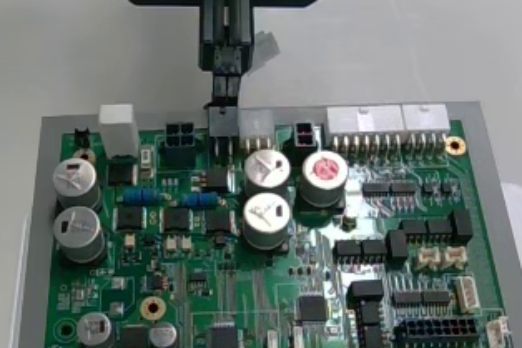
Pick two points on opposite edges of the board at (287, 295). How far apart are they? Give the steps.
Physical size ≈ 17.0 cm
Edges: (49, 300), (499, 292)
Size in the image = √((499 - 49)² + (300 - 292)²) = 450 px
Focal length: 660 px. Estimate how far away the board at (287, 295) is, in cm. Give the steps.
Distance = focal length × physical size / size in the image = 660 × 17.0 / 450 = 24.9 cm
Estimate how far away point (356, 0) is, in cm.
52.1
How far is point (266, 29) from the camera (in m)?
0.513
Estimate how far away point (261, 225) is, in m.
0.242
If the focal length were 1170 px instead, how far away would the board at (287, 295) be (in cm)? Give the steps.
Distance = focal length × physical size / size in the image = 1170 × 17.0 / 450 = 44.2 cm
